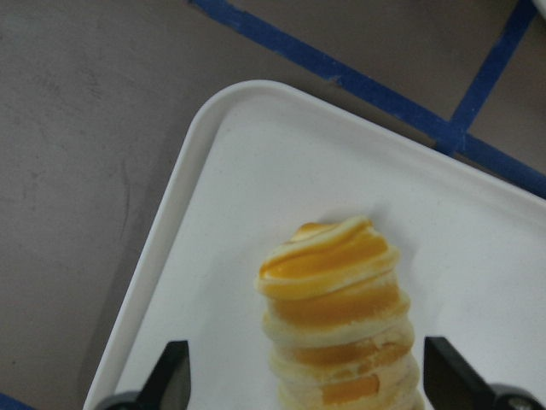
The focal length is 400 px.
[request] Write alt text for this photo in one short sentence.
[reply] A golden spiral pastry lies on a white tray between two dark gripper fingers.
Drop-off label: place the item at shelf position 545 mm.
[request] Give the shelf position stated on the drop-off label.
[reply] 545 mm
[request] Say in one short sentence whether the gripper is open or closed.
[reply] The gripper is open, with its fingers apart.
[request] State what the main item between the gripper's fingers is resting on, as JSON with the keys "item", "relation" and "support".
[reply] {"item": "spiral pastry", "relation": "on", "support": "white tray"}
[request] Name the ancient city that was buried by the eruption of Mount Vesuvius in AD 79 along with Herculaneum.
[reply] Pompeii
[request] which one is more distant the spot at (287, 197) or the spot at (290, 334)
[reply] The spot at (287, 197).
